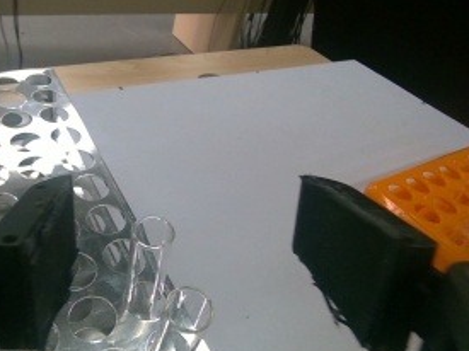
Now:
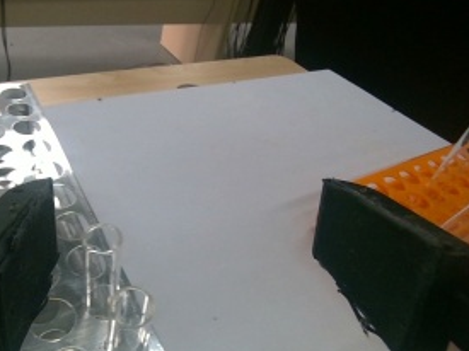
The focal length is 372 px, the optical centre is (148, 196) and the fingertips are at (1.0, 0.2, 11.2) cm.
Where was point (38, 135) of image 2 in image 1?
[64, 123]
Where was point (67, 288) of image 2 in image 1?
[106, 285]
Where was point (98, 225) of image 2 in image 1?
[135, 219]
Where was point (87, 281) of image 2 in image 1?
[131, 279]
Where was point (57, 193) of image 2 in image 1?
[86, 186]
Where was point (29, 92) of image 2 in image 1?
[55, 79]
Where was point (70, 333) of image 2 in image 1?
[112, 334]
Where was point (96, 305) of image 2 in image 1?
[135, 303]
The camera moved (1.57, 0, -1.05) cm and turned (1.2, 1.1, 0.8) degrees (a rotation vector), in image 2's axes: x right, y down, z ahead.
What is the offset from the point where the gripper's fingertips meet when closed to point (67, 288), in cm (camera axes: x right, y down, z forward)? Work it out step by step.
In image 1: (106, 285)
Lens distortion: small
Corrected for the turn = (106, 285) rotated by (-1.2, -1.1, -0.8) degrees = (100, 294)
Parallax in x = 100 - 67 = 33 px
Pixels from centre = 100 - 148 = -48 px
Depth = (focal length · move right - pixels from centre · move ahead) / parallax = (372 · 1.57 - (-48) · (-1.05)) / 33 = (584.04 - 50.4) / 33 = 533.64 / 33 = 16.2 cm
Right of the camera = (x - centre x) · depth / focal length = (67 - 148) · 16.2 / 372 = -3.5 cm
Down from the camera = (y - centre y) · depth / focal length = (288 - 196) · 16.2 / 372 = 4.0 cm
Offset = (right, down, depth) - fingertips = (-3.5, 4.0, 16.2) - (1.0, 0.2, 11.2) = (-4.5, 3.8, 5.0) cm
Is that point where the fingertips would close? no
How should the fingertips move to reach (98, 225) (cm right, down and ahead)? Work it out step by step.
In image 1: (135, 219)
Lens distortion: small
Corrected for the turn = (135, 219) rotated by (-1.2, -1.1, -0.8) degrees = (128, 227)
Parallax in x = 128 - 98 = 30 px
Pixels from centre = 128 - 148 = -20 px
Depth = (focal length · move right - pixels from centre · move ahead) / parallax = (372 · 1.57 - (-20) · (-1.05)) / 30 = (584.04 - 21) / 30 = 563.04 / 30 = 18.8 cm
Right of the camera = (x - centre x) · depth / focal length = (98 - 148) · 18.8 / 372 = -2.5 cm
Down from the camera = (y - centre y) · depth / focal length = (225 - 196) · 18.8 / 372 = 1.5 cm
Offset = (right, down, depth) - fingertips = (-2.5, 1.5, 18.8) - (1.0, 0.2, 11.2) = (-3.5, 1.3, 7.6) cm
Is that point where the fingertips would close? no
